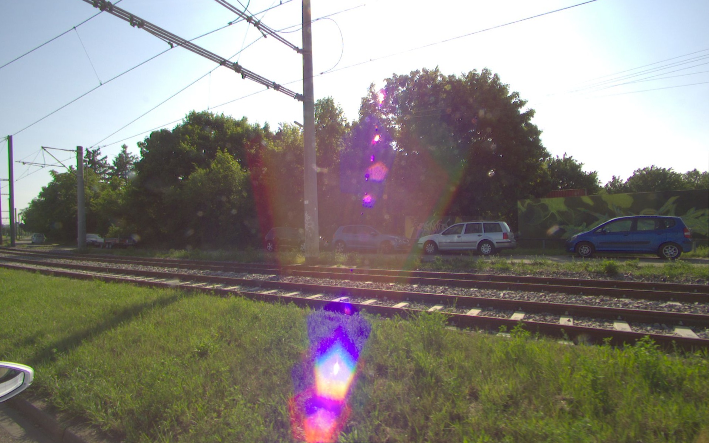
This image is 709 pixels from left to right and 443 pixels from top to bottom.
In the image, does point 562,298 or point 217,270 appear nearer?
point 562,298

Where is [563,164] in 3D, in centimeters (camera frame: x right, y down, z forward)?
(3635, -1069, 6321)

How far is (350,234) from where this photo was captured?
740 inches

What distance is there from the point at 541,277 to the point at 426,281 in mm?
3058

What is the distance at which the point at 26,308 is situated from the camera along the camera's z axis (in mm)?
5500

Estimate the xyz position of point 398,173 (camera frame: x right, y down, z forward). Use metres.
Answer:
(2.85, -3.46, 23.77)

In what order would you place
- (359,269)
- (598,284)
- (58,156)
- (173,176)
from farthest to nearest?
(173,176) → (58,156) → (359,269) → (598,284)

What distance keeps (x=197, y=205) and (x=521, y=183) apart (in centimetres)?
2631

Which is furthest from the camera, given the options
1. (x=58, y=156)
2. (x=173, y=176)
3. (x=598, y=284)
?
(x=173, y=176)

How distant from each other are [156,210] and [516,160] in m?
33.0

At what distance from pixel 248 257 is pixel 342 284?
7.47 meters

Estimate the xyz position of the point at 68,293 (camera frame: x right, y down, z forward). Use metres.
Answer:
(-4.85, 1.06, 6.14)

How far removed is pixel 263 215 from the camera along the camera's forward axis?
84.9 ft

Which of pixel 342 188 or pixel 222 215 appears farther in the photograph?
pixel 222 215

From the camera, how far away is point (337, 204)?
69.1 ft

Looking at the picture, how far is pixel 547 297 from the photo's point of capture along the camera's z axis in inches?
252

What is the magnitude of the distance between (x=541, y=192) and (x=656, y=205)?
21.2m

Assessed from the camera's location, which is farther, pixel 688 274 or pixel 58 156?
pixel 58 156

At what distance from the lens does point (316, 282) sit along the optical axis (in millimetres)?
8938

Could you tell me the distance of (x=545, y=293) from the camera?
7.01 m

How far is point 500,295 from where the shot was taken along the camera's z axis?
6827 millimetres

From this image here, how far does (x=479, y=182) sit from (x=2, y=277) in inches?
1087

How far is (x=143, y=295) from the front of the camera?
590 cm
